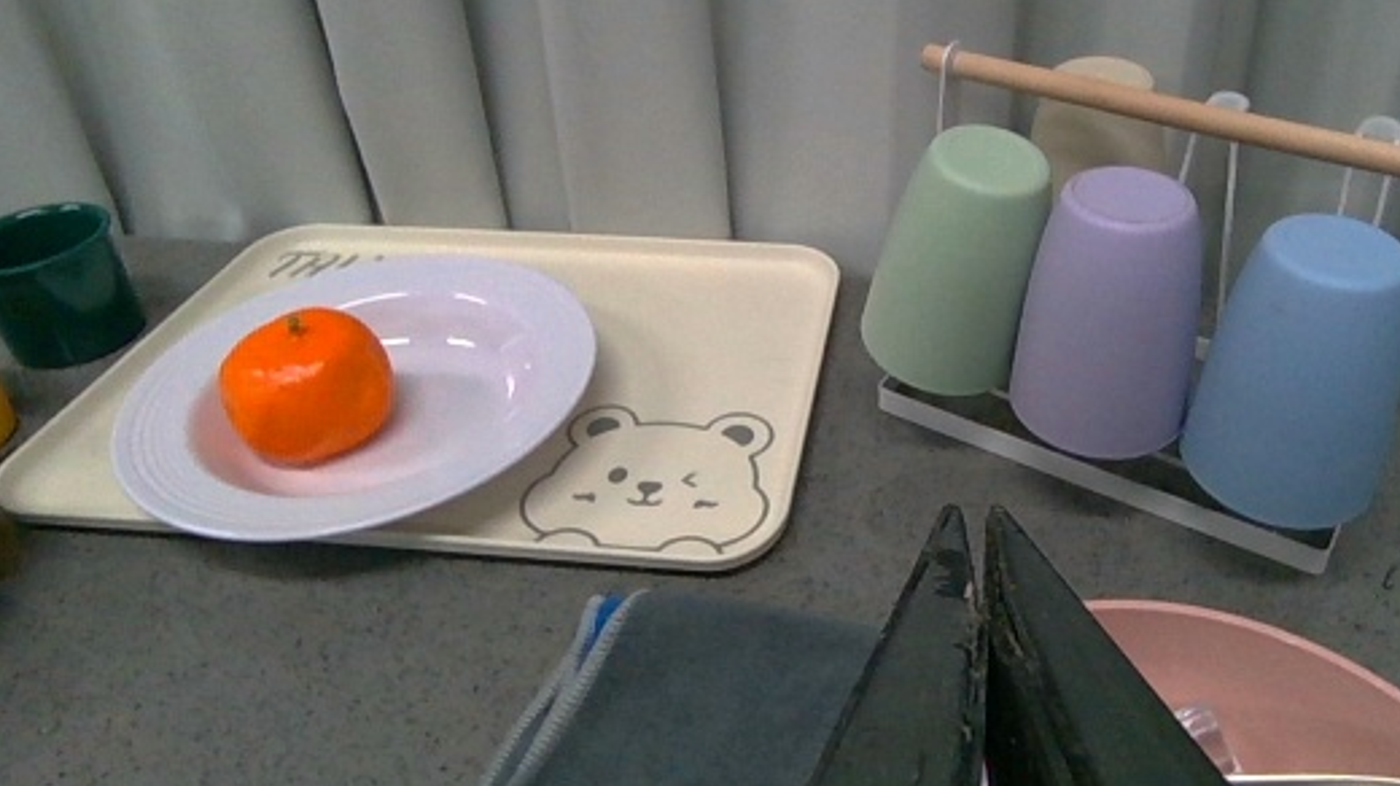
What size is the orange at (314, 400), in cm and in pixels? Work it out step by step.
Actual size ≈ 7.1 cm
Edge pixels: (275, 322), (341, 454)
Size in the image = √((341 - 275)² + (454 - 322)²) = 148 px
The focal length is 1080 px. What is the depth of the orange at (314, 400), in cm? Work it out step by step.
Distance = focal length × actual size / size in the image = 1080 × 7.1 / 148 = 51.8 cm
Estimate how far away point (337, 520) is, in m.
0.45
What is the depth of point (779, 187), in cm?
67.6
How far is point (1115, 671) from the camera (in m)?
0.08
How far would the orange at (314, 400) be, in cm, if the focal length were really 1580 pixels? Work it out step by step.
Distance = focal length × actual size / size in the image = 1580 × 7.1 / 148 = 75.8 cm
